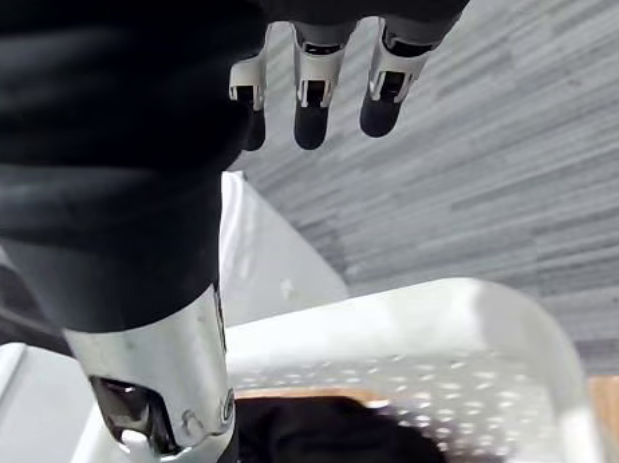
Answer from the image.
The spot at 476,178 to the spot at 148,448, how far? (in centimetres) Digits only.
88.2
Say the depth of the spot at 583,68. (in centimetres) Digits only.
82.6
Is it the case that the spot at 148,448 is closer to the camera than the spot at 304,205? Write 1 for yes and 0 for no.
1
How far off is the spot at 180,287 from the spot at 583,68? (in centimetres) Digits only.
98.7
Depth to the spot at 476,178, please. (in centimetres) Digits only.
86.2
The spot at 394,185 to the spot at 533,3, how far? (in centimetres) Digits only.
53.6
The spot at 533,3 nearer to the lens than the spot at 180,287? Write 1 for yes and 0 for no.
0
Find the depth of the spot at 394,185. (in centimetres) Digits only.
103.8
